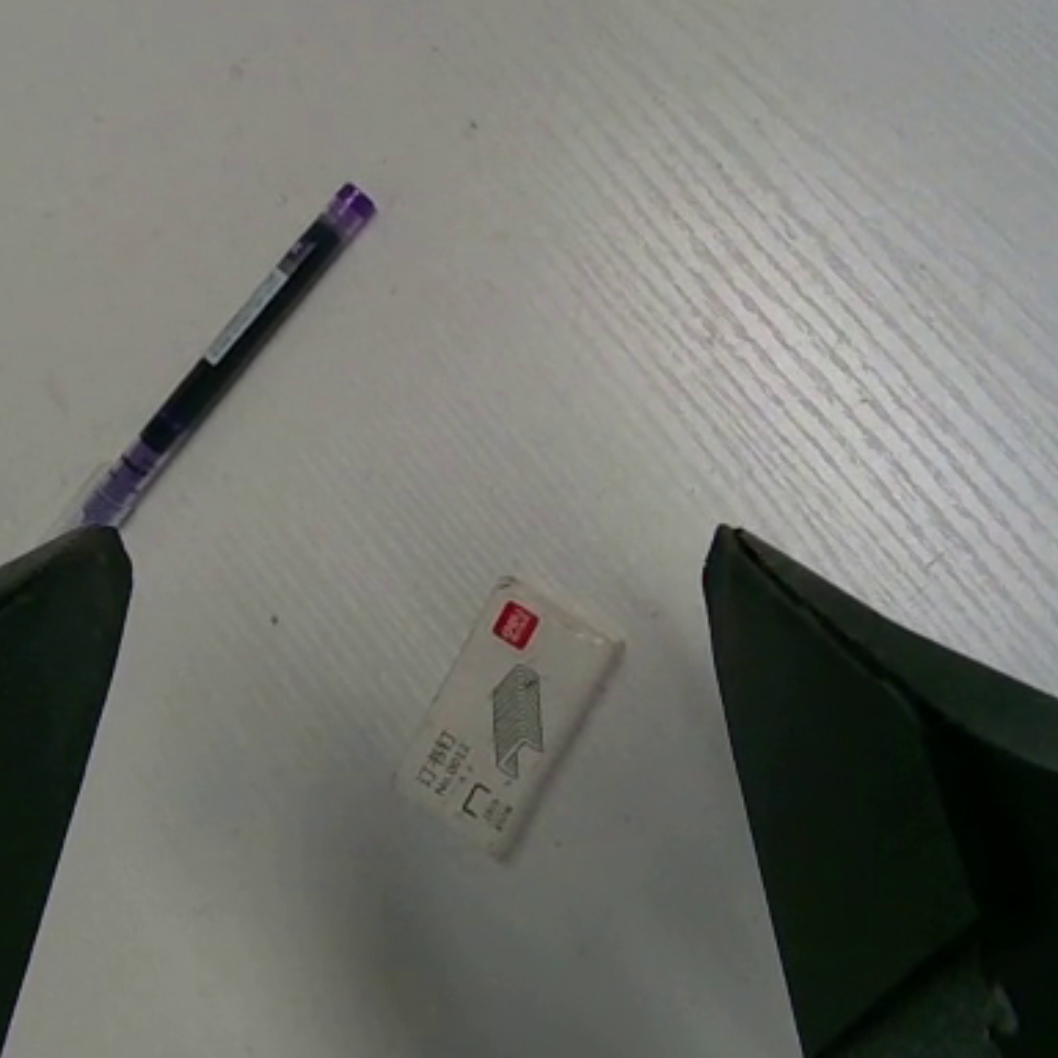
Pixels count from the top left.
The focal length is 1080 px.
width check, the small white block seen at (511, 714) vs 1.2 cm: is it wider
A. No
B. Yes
B.
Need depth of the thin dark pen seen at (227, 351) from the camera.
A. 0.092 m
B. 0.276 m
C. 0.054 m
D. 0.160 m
B.
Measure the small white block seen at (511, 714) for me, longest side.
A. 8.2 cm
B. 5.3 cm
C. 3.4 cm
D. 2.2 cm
B.
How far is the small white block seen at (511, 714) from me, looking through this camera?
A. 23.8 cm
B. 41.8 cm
A.
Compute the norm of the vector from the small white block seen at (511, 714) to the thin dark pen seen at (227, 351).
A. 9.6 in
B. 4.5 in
B.
